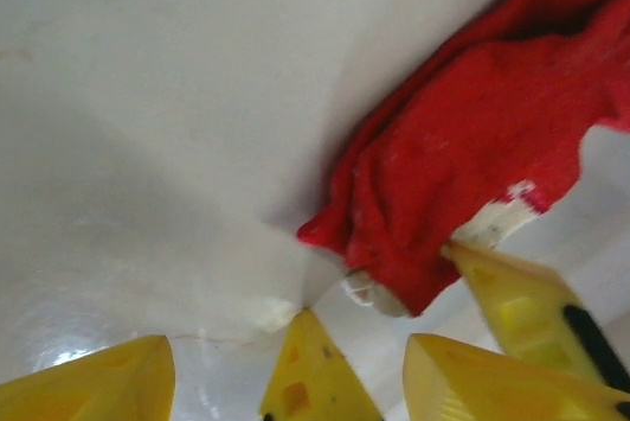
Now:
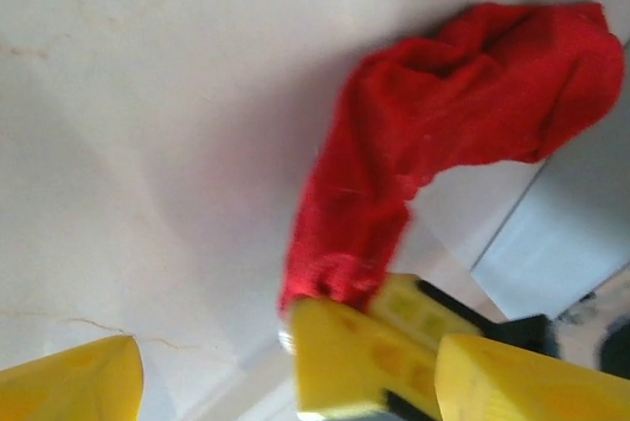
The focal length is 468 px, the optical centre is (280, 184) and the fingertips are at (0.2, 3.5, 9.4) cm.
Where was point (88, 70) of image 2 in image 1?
[90, 62]
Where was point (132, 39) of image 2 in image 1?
[134, 10]
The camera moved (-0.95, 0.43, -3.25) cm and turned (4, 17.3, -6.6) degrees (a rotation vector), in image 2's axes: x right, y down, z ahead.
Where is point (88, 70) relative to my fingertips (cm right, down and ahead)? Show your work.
Match in image 1: (90, 62)
Lens distortion: small
Corrected for the turn = (90, 62) rotated by (-4, -17.3, 6.6) degrees = (-80, 43)
Disparity in x = -80 − 88 = -168 px
Pixels from centre = -80 − 280 = -360 px
Depth = (focal length × move right − pixels from centre × move ahead) / disparity = (468 × (-0.95) − (-360) × (-3.25)) / (-168) = (-444.6 − 1170) / (-168) = -1614.6 / (-168) = 9.6 cm
Right of the camera = (x − centre x) × depth / focal length = (88 − 280) × 9.6 / 468 = -3.9 cm
Down from the camera = (y − centre y) × depth / focal length = (70 − 184) × 9.6 / 468 = -2.3 cm
From the fingertips = (right, down, depth) − fingertips = (-3.9, -2.3, 9.6) − (0.2, 3.5, 9.4) = (-4.1, -5.8, 0.2) cm
Between the fingers? no
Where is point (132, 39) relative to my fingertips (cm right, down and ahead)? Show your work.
Match in image 1: (134, 10)
Lens distortion: small
Corrected for the turn = (134, 10) rotated by (-4, -17.3, 6.6) degrees = (-12, -2)
Disparity in x = -12 − 132 = -144 px
Pixels from centre = -12 − 280 = -292 px
Depth = (focal length × move right − pixels from centre × move ahead) / disparity = (468 × (-0.95) − (-292) × (-3.25)) / (-144) = (-444.6 − 949) / (-144) = -1393.6 / (-144) = 9.7 cm
Right of the camera = (x − centre x) × depth / focal length = (132 − 280) × 9.7 / 468 = -3.1 cm
Down from the camera = (y − centre y) × depth / focal length = (39 − 184) × 9.7 / 468 = -3.0 cm
From the fingertips = (right, down, depth) − fingertips = (-3.1, -3.0, 9.7) − (0.2, 3.5, 9.4) = (-3.3, -6.5, 0.3) cm
Between the fingers? no
